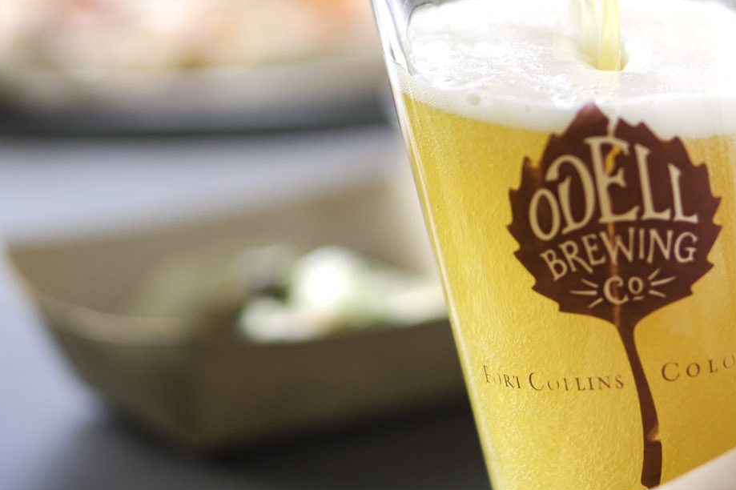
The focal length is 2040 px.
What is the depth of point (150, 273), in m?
0.647
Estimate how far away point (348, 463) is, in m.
0.558
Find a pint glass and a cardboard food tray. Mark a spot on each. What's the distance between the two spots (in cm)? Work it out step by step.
Pint glass: pixel (623, 182), depth ≈ 37.5 cm
Cardboard food tray: pixel (228, 362), depth ≈ 52.9 cm
Gap across the image ≈ 10.7 cm
Depth gap = 52.9 − 37.5 = 15.4 cm
Straight-line distance = √(gap across the image² + depth gap²) = √(10.7² + 15.4²) = 18.8 cm
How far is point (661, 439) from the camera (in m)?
0.392
